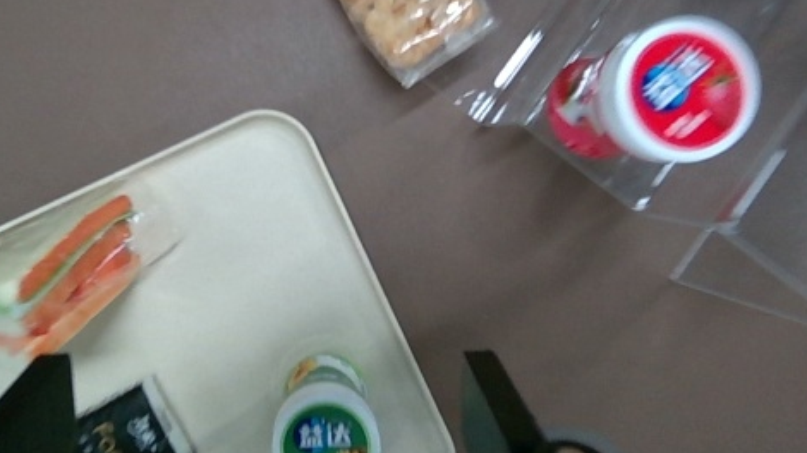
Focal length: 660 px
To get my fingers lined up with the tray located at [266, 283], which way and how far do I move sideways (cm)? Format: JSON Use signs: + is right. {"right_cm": -2.2}
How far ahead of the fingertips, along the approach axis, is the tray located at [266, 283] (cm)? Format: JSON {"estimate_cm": 25.2}
